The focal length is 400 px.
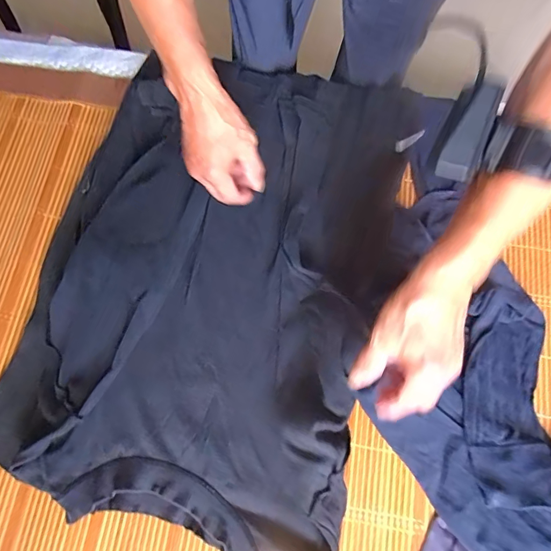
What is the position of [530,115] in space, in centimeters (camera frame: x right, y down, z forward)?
(18.0, -11.2, 31.8)

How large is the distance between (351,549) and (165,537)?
0.20 meters

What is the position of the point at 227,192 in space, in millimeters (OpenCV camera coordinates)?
(-60, -96, 483)

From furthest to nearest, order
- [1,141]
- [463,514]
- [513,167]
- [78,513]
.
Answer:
[1,141], [463,514], [78,513], [513,167]

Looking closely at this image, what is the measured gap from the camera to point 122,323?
0.45 meters

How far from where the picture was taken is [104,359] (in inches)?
16.96

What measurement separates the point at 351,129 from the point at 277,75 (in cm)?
13.9

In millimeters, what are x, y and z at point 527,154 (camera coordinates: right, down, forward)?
(180, -85, 320)

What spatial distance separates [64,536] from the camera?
0.39 m

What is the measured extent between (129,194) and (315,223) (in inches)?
9.58

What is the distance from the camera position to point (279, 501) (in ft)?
1.34

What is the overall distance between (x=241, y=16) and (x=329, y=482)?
61.9 cm

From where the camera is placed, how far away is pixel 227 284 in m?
0.51

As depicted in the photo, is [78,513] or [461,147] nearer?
[461,147]

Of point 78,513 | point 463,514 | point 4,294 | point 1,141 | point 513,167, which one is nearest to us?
point 513,167

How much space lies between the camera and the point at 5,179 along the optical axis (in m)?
0.54

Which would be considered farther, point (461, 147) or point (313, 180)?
point (313, 180)

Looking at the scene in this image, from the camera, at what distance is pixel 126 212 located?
1.620ft

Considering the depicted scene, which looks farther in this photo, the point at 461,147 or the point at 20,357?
the point at 20,357

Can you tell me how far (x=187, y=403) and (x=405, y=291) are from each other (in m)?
0.27

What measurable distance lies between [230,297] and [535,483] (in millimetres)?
393

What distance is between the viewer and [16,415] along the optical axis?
1.354 feet

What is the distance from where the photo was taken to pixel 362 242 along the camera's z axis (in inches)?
20.83
